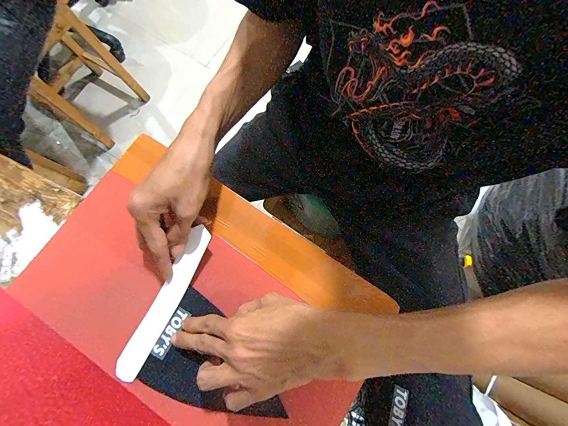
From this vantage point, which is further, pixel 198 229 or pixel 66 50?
pixel 66 50

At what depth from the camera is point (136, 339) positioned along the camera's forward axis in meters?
0.309

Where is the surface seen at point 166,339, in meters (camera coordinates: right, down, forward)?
(-0.127, 0.137, 0.308)

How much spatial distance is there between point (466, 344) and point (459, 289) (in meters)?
0.094

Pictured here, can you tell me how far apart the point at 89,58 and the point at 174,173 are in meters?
1.580

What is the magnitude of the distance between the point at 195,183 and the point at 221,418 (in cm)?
24.6

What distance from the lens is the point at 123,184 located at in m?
0.348

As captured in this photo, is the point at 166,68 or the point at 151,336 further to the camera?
the point at 166,68

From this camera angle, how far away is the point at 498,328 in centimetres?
20.3

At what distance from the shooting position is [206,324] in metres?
0.281

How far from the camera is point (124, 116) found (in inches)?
53.96

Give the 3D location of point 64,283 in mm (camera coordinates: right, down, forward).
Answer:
(-248, 80, 325)

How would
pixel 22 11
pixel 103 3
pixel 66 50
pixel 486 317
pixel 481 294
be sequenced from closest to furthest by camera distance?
1. pixel 486 317
2. pixel 481 294
3. pixel 22 11
4. pixel 66 50
5. pixel 103 3

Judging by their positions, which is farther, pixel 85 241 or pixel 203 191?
pixel 85 241

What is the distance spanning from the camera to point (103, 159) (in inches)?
52.31

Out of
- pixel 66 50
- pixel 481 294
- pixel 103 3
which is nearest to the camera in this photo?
pixel 481 294

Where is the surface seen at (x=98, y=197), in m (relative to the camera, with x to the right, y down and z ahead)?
(-0.221, -0.018, 0.342)

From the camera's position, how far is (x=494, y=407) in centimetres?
44.9

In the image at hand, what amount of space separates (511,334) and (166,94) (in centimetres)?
149.6

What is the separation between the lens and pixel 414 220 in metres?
0.346

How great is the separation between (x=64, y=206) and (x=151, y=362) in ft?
1.056

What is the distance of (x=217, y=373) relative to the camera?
0.824ft
